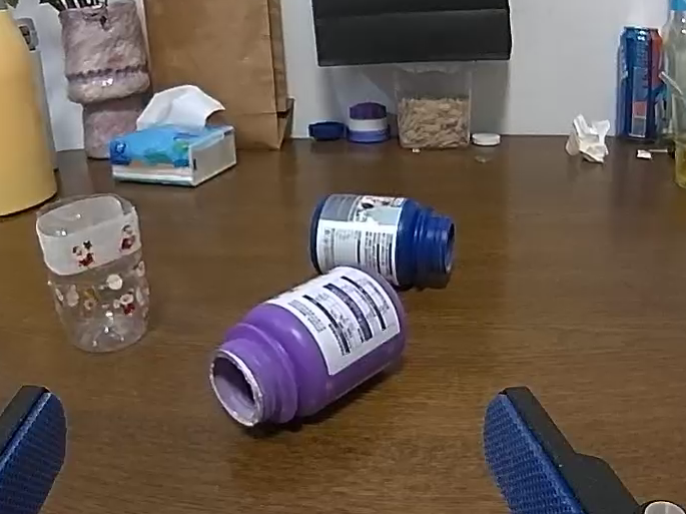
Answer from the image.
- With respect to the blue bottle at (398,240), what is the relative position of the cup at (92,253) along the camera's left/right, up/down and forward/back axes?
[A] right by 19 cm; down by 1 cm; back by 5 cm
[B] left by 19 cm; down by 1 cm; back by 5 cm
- [B]
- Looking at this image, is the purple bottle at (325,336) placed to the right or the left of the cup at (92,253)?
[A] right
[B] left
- [A]
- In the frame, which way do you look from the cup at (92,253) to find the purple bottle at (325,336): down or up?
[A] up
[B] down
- [B]
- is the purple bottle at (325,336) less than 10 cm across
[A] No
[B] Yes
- [B]
